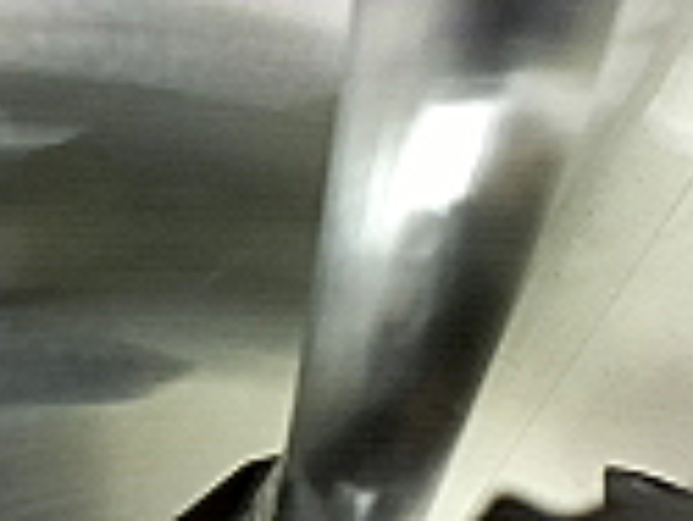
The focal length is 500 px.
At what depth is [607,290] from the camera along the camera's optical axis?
766mm

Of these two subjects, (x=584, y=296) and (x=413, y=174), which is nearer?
(x=413, y=174)

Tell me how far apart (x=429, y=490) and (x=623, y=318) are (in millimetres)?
776

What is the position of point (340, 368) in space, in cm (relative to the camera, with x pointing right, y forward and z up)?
(-0.1, 9.6, -2.1)

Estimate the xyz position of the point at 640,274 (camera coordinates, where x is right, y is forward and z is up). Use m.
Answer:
(0.449, 0.748, -0.021)

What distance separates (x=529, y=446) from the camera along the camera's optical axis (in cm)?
87.5

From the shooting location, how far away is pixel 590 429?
83.2 cm

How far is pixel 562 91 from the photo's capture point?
0.277ft

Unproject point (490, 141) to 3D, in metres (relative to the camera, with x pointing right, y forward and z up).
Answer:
(0.023, 0.079, 0.019)

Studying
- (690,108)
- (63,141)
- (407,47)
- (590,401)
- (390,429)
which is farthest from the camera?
(590,401)

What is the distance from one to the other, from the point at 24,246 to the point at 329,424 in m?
0.14

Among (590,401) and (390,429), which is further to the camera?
(590,401)

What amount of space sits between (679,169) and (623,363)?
311mm

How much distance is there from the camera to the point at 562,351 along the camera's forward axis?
0.81 metres

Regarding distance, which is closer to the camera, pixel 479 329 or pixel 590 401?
pixel 479 329

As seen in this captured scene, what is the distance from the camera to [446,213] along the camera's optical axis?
0.08 m

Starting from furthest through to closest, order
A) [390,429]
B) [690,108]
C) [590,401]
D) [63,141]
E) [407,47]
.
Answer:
[590,401] → [690,108] → [63,141] → [390,429] → [407,47]

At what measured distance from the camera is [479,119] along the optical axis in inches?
3.09

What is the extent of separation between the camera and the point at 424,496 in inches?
4.57

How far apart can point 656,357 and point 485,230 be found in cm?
84.1

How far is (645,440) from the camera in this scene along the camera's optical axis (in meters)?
0.81

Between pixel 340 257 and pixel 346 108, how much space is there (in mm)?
28

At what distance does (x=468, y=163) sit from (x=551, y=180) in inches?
0.86
